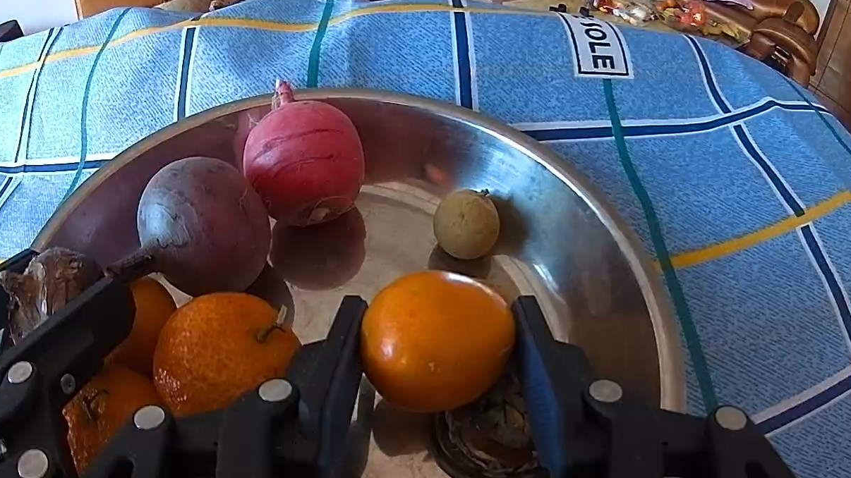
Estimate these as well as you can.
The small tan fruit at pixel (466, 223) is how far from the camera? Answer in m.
0.166 metres
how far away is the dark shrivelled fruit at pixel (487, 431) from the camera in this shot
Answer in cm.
10.5 centimetres
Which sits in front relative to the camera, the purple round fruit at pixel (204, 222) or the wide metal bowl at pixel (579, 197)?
The purple round fruit
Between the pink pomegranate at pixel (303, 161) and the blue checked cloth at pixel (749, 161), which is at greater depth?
The blue checked cloth
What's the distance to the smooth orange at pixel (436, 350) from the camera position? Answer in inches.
3.6 inches
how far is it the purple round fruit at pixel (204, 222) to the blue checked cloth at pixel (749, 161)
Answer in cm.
25.0 centimetres
